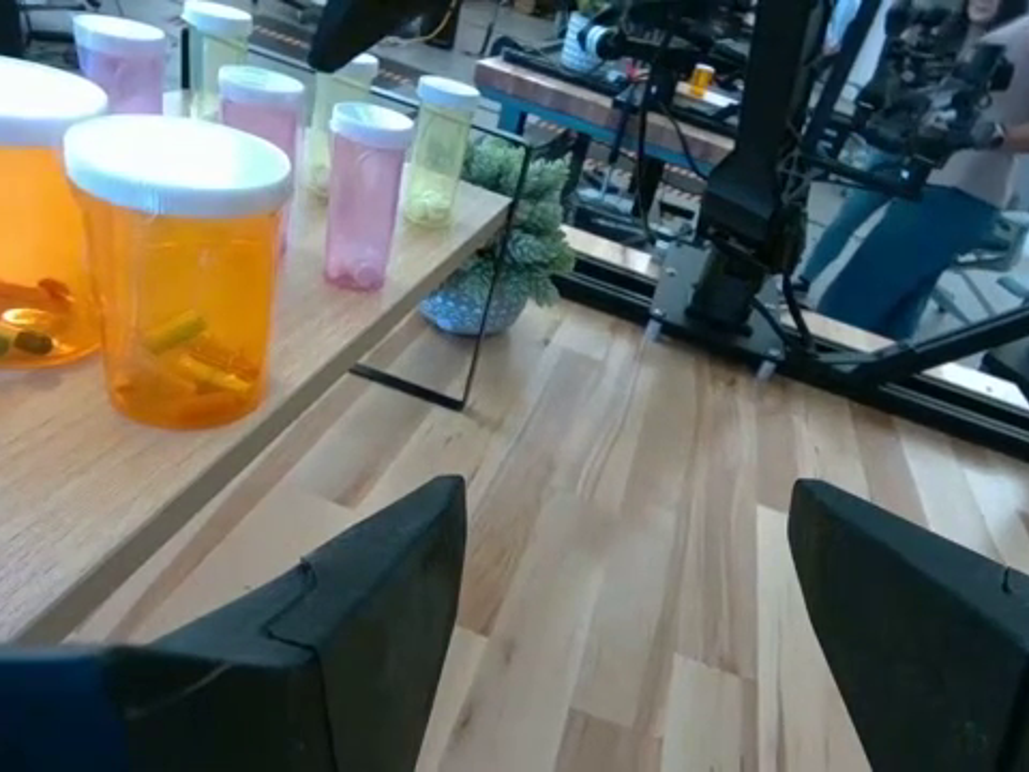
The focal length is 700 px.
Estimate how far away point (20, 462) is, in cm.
15.6
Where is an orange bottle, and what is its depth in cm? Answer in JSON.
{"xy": [181, 183], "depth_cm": 14.2}
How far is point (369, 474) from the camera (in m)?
0.39
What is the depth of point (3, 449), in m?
0.16
